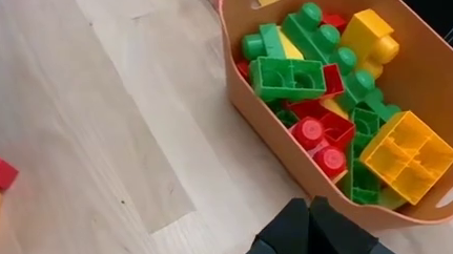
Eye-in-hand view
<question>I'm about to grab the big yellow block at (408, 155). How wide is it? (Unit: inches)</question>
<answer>Roughly 2.8in.</answer>
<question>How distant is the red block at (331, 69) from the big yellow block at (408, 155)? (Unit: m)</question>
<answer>My estimate is 0.115m.</answer>
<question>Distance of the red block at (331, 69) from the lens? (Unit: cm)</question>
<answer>34.8cm.</answer>
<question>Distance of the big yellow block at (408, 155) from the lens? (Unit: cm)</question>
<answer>Maybe 32.0cm.</answer>
